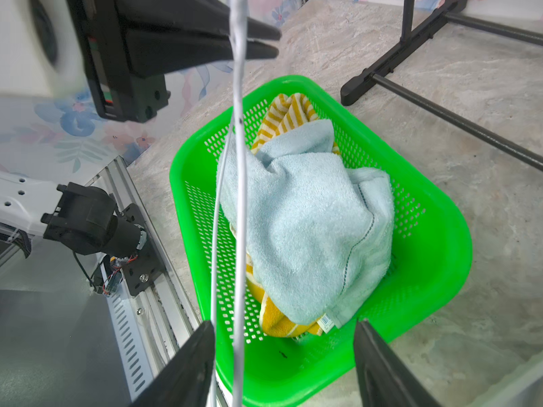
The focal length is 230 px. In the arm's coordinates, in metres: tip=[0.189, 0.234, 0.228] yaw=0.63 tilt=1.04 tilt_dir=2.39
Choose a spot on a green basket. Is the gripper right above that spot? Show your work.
Green basket: pixel (417, 297)
Spot straight below the gripper: (335, 344)
Gap right in the picture ≈ 0.072 m
Gap up in the picture ≈ 0.031 m
Picture right, in the arm's axes = (cos(yaw), sin(yaw)) = (cos(0.63), sin(0.63)) = (0.808, 0.589)
Picture up, in the arm's axes = (-sin(yaw), cos(yaw)) = (-0.589, 0.808)
Move = gap right × picture right + gap up × picture up = 0.072 × (0.808, 0.589) + 0.031 × (-0.589, 0.808) = (0.040, 0.067) m
New position = tip + move = (0.189, 0.234) + (0.040, 0.067) = (0.229, 0.301) m
Length of the move = √(0.040² + 0.067²) = 0.078 m
Lined up (within 0.02 m)? 0.078 ≥ 0.02, so no
